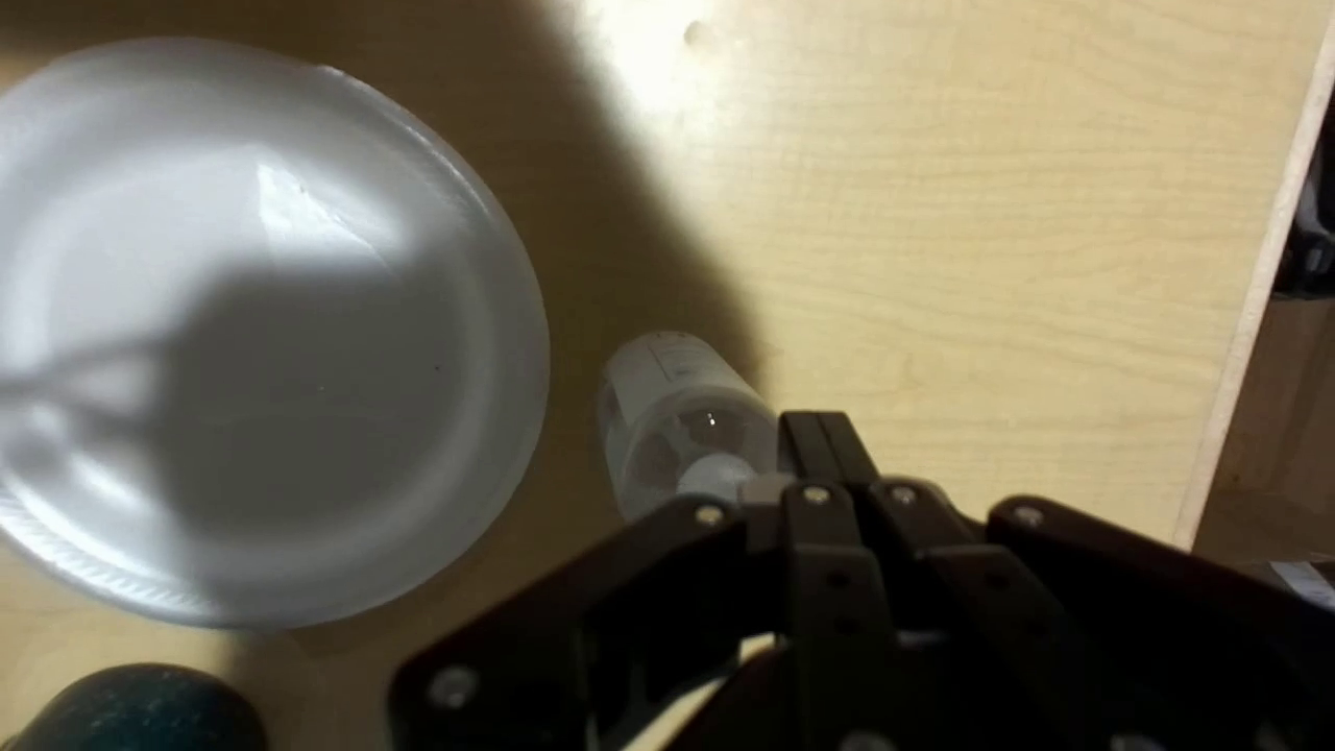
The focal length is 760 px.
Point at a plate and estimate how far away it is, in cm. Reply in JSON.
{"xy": [275, 321], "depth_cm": 28.7}
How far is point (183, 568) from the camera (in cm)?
30.0
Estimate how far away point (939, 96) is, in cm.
31.8
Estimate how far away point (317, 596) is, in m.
0.313
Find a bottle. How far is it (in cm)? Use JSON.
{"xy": [688, 429], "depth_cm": 22.8}
